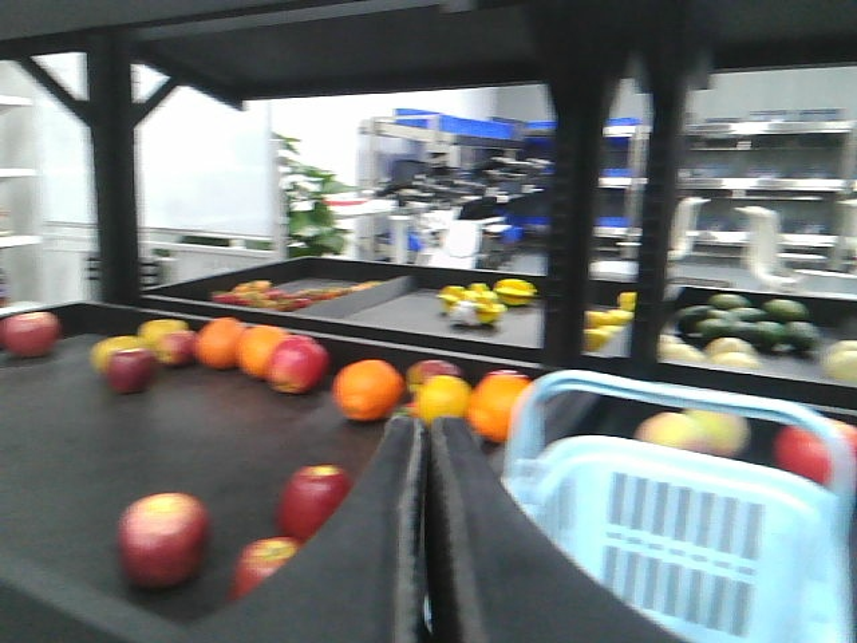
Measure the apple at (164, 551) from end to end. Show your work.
Actual size ≈ 7.8 cm
Opposite edges: (164, 493), (164, 587)
Size in pixels = 587 - 493 = 94 px
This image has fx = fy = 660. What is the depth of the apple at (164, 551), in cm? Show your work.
Depth = focal length * actual size / size in pixels = 660 * 7.8 / 94 = 54.8 cm
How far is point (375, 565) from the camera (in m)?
0.071
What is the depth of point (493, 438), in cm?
86.5
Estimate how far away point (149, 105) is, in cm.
148.2
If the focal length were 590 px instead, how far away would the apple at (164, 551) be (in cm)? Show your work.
Depth = focal length * actual size / size in pixels = 590 * 7.8 / 94 = 49.0 cm
